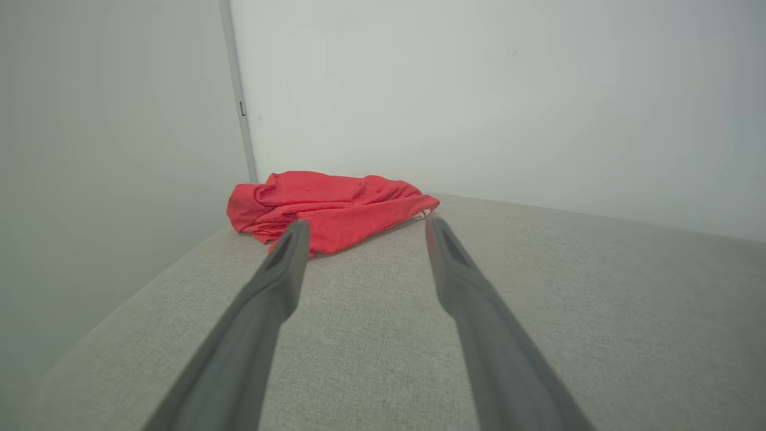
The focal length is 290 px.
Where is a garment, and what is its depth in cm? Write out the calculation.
Pixel: (349, 207)
Edge pixels: (227, 208), (408, 219)
Size in pixels = √((408 − 227)² + (219 − 208)²) = 181 px
True size ≈ 24.3 cm
Distance = focal length × true size / size in pixels = 290 × 24.3 / 181 = 38.9 cm
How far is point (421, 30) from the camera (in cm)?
60.7
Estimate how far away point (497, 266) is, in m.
0.336
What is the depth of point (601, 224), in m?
0.444
